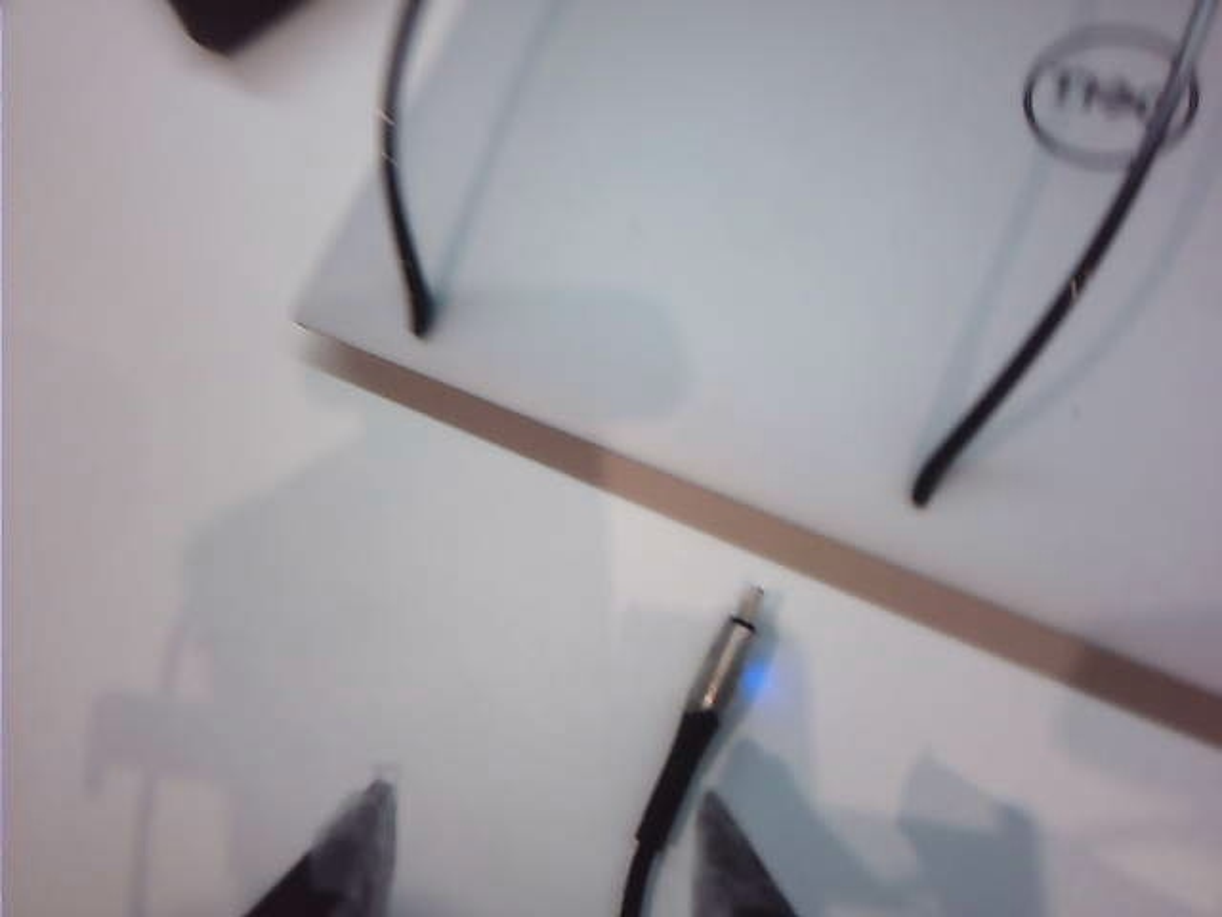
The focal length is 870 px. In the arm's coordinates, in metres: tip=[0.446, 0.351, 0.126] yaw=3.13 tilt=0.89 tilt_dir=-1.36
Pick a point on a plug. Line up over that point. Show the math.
Plug: at (724, 660)
Spot straight below the gripper: (690, 770)
Offset right in the image ≈ 0.008 m
Offset up in the image ≈ 0.021 m
Image right, in the arm's axes = (cos(yaw), sin(yaw)) = (cos(3.13), sin(3.13)) = (-1.000, 0.012)
Image up, in the arm's axes = (-sin(yaw), cos(yaw)) = (-0.012, -1.000)
Move = offset right × image right + offset up × image up = 0.008 × (-1.000, 0.012) + 0.021 × (-0.012, -1.000) = (-0.008, -0.021) m
Goal = tip + move = (0.446, 0.351) + (-0.008, -0.021) = (0.438, 0.330) m
Distance to move = √((-0.008)² + (-0.021)²) = 0.022 m
Lined up to begin with (within 0.02 m)? 0.022 ≥ 0.02, so no
